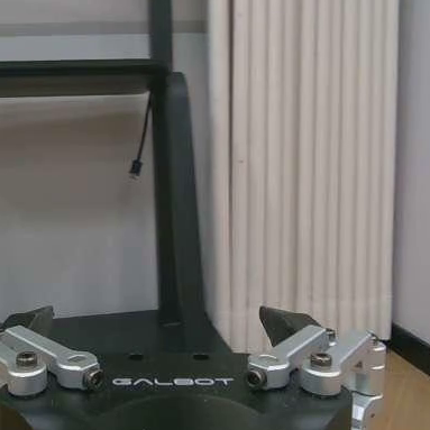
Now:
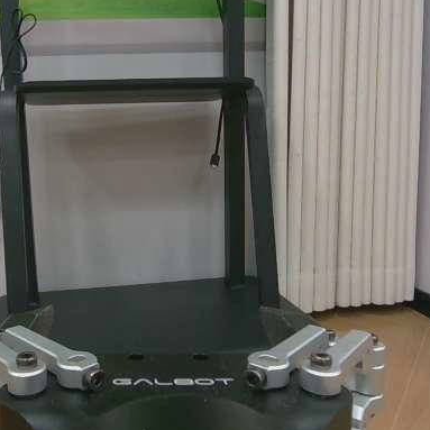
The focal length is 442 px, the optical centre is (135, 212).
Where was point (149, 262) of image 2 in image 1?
[68, 291]
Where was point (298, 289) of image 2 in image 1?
[245, 326]
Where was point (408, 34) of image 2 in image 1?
[378, 9]
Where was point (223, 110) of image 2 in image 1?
[151, 105]
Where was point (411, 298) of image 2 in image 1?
[387, 337]
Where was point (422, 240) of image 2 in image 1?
[399, 267]
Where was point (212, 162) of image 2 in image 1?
[132, 170]
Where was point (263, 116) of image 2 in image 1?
[187, 111]
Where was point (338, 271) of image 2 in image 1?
[295, 306]
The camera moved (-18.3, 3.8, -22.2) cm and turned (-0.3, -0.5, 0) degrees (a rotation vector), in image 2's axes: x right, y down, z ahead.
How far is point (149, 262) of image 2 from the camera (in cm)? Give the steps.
Same point in image 1: (68, 291)
Lens distortion: small
Corrected for the turn = (68, 291) rotated by (0.3, 0.5, 0) degrees = (72, 289)
Shift in x = 72 - 149 = -77 px
Pixels from centre = 72 - 135 = -63 px
Depth = (focal length × move right - pixels from centre × move ahead) / shift = (442 × (-18.3) - (-63) × (-22.2)) / (-77) = (-8088.6 - 1398.6) / (-77) = -9487.2 / (-77) = 123.2 cm
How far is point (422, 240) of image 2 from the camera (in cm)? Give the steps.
Same point in image 1: (399, 267)
Lens distortion: too large to triangulate
Depth ≈ 112.6 cm
